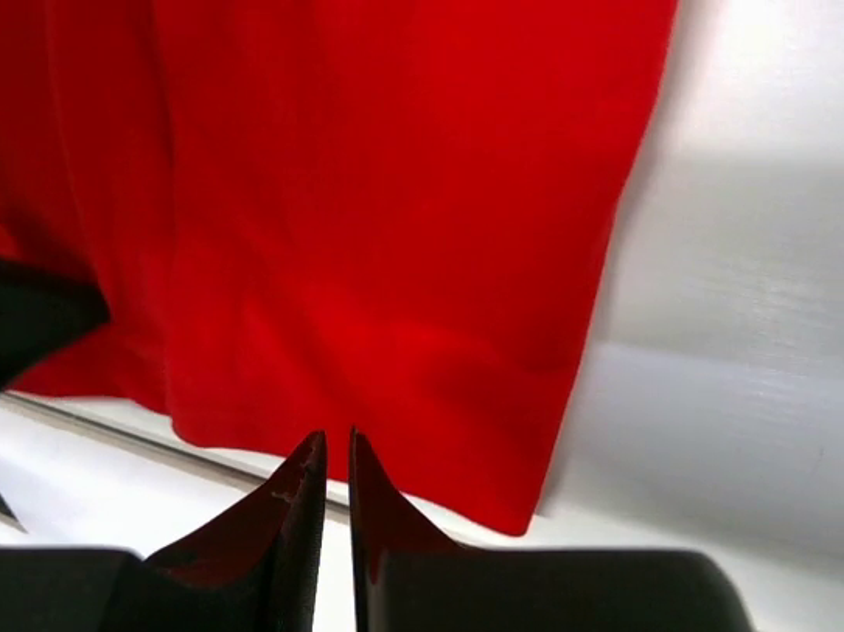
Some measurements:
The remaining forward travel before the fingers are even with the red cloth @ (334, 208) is 0.055 meters.
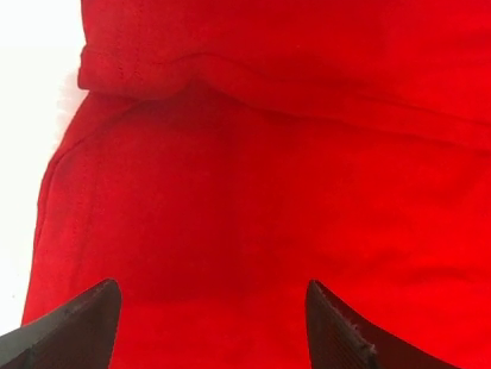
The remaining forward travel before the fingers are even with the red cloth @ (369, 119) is 0.078 meters.
